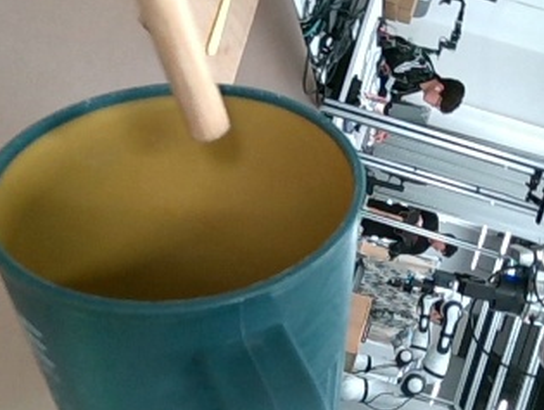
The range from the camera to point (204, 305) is 4.5 inches.
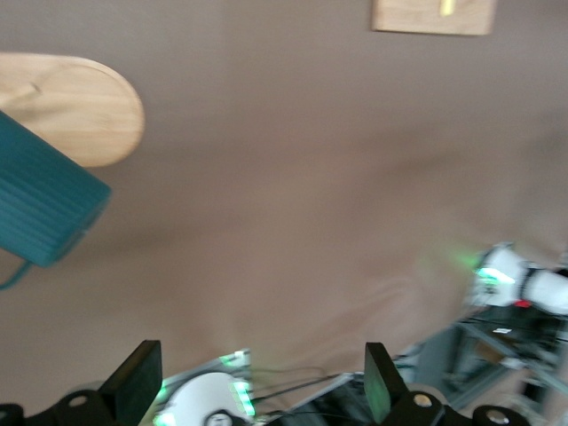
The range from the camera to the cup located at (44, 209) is 9.2 inches.
